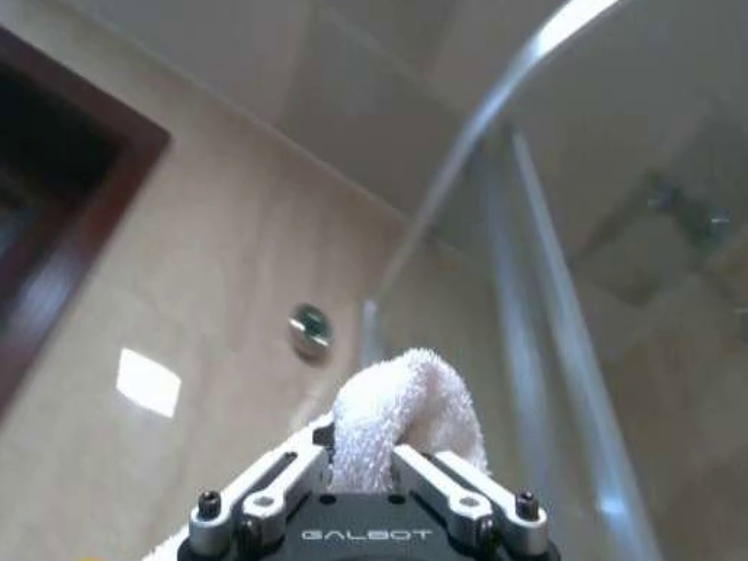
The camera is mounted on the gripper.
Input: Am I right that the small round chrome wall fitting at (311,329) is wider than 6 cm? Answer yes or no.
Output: yes
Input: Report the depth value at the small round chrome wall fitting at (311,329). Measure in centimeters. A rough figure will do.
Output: 93 cm
